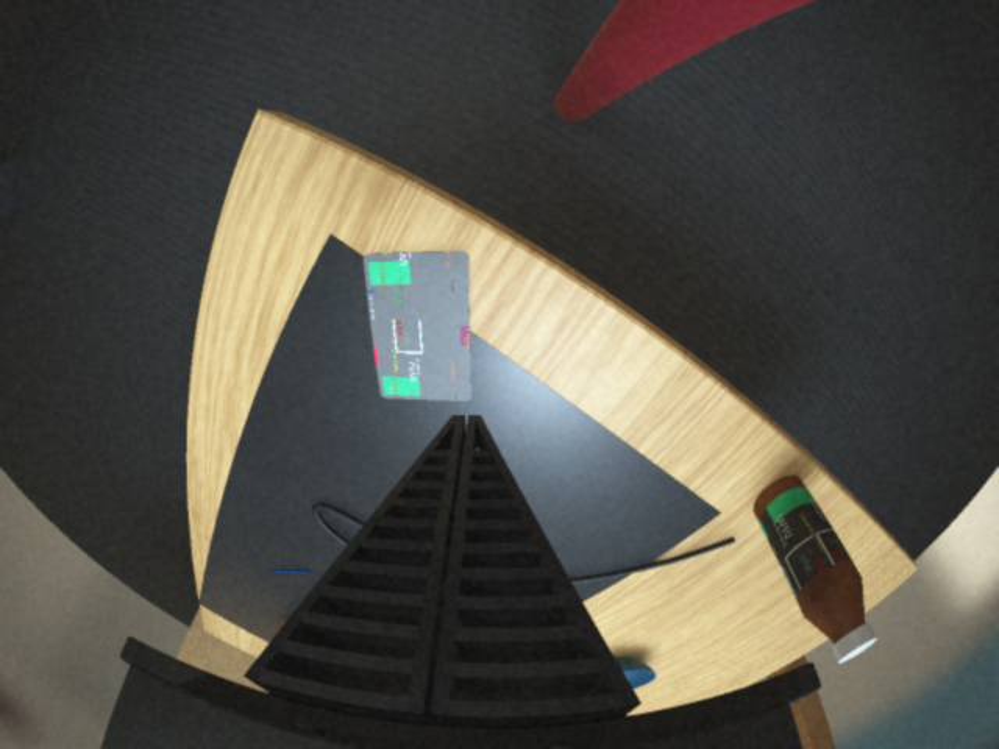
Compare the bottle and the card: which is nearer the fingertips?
That's the card.
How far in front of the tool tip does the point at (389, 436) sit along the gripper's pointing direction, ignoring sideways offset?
Approximately 9.9 cm.
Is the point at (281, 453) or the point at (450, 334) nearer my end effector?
The point at (450, 334) is nearest.
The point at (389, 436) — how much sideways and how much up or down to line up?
Just 6.0 cm to the left and 8.7 cm down.
